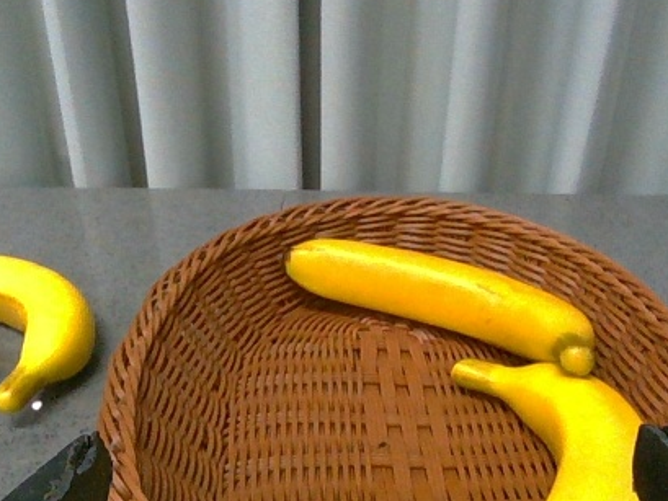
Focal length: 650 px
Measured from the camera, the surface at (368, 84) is 61.9 centimeters away.
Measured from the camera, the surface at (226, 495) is 27.3 centimeters away.
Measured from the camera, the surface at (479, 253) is 41.9 centimeters away.
